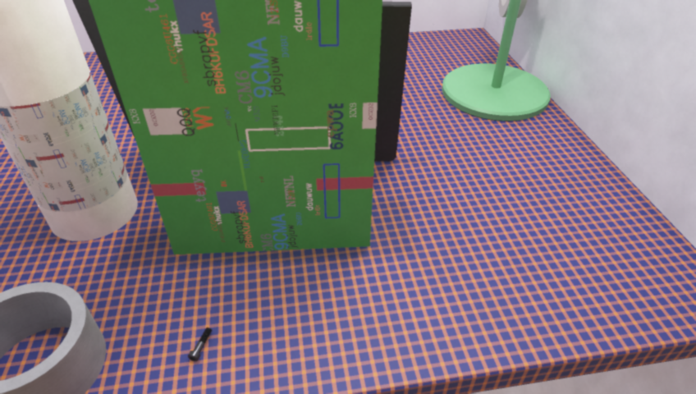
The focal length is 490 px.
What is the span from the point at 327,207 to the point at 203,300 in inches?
5.47

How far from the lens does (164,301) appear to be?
0.44 metres

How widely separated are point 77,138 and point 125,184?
0.08 meters

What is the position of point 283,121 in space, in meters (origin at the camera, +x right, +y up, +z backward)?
(-0.051, 0.060, -0.387)

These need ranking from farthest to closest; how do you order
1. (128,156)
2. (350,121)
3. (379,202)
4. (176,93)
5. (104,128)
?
1. (128,156)
2. (379,202)
3. (104,128)
4. (350,121)
5. (176,93)

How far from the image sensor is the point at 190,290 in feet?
1.46

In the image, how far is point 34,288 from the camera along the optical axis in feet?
1.27

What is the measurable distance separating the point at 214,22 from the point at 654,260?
454 mm

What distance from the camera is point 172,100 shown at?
0.37 m

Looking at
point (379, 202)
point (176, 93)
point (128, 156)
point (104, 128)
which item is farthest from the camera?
point (128, 156)

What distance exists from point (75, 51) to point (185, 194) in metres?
0.15

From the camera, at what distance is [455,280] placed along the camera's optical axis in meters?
0.46

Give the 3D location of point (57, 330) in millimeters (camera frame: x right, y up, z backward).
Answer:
(-247, -113, -412)

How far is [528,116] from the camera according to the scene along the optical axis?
666 millimetres

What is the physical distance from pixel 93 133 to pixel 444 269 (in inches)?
13.72

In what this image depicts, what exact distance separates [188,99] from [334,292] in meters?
0.21

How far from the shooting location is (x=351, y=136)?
1.312 ft

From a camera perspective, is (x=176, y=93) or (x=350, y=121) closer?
(x=176, y=93)

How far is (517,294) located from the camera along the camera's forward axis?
0.44 metres

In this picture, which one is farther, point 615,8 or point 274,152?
point 615,8

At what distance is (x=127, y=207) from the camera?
0.51 meters

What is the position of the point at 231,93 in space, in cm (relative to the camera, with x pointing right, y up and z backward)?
(-8.8, 7.8, -36.8)

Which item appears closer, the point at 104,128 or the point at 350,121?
the point at 350,121
